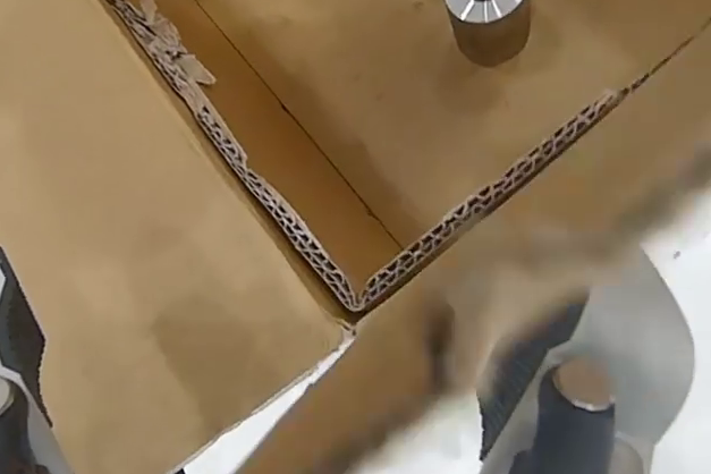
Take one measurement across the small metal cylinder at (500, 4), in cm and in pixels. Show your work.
True size ≈ 3.7 cm
Edges: (445, 4), (530, 4)
Apparent size = 530 - 445 = 85 px
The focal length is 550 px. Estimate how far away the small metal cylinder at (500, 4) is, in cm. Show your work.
Distance from the camera = focal length * true size / apparent size = 550 * 3.7 / 85 = 23.9 cm
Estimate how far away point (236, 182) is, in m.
0.166
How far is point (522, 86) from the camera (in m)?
0.288
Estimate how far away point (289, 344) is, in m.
0.148
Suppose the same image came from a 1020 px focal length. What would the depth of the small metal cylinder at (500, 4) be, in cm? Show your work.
Distance from the camera = focal length * true size / apparent size = 1020 * 3.7 / 85 = 44.4 cm
